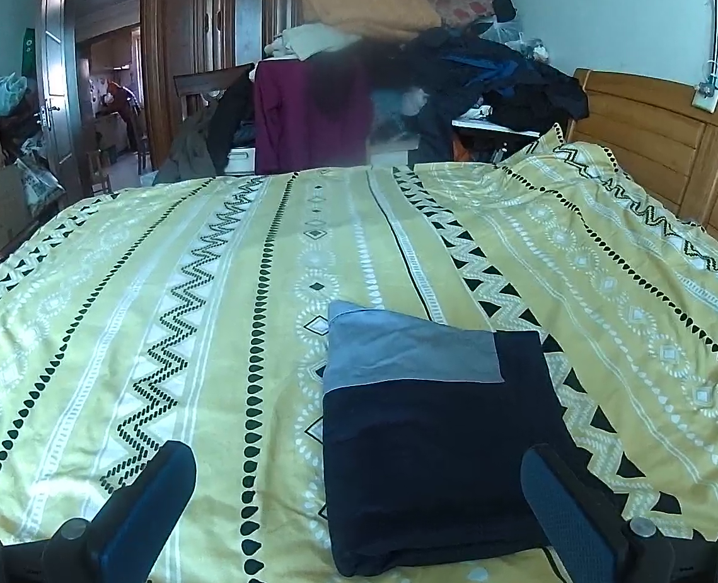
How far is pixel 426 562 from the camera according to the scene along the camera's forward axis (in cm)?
26.3

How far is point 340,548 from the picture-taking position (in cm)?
26.1

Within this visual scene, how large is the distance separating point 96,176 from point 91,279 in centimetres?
249.8

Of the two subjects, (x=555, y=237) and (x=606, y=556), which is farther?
(x=555, y=237)

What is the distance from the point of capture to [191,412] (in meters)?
0.412

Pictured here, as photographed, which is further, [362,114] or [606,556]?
[362,114]

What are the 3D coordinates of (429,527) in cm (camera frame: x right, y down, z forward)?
(5.8, 19.0, 26.9)

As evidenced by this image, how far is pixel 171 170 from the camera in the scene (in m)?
1.533

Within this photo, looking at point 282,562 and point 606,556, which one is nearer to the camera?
point 606,556

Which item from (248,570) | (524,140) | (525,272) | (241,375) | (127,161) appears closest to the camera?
(248,570)

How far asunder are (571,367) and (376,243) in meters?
0.467

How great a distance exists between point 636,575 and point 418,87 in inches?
69.07

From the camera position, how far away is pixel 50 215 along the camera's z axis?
1529 millimetres

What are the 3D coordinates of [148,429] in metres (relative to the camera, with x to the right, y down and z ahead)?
(-0.247, 0.154, 0.382)

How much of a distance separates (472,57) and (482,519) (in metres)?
1.727

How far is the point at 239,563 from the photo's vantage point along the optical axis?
263 mm

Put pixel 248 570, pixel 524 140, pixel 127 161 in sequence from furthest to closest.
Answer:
pixel 127 161
pixel 524 140
pixel 248 570

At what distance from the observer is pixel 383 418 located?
1.246 feet

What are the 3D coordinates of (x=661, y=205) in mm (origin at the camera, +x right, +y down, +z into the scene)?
(794, -257, 782)

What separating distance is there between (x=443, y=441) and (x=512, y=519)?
0.344 ft

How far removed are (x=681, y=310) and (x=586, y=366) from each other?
29.0 cm

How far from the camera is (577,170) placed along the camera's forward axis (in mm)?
1039

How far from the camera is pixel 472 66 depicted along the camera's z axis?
141.8cm
